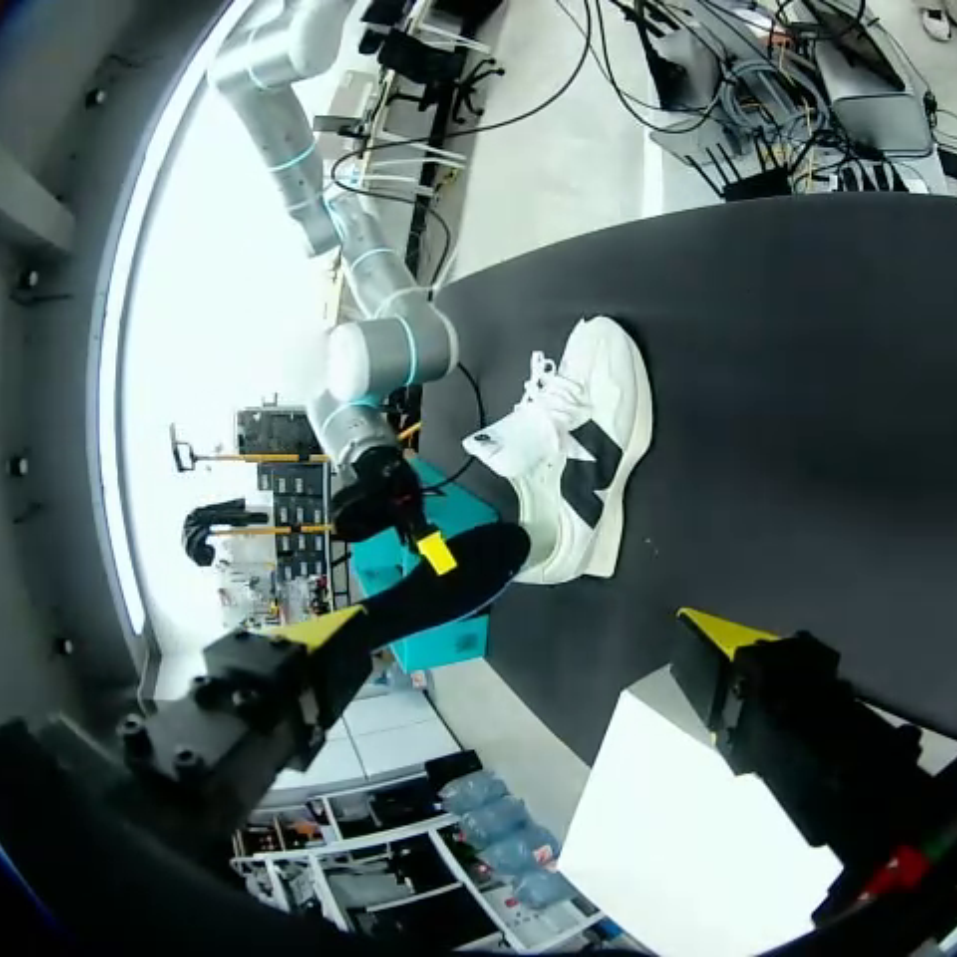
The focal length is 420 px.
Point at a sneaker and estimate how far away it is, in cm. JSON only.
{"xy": [577, 449], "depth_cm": 40.2}
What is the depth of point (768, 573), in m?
0.302
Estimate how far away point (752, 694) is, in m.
0.060
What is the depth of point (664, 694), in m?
0.250
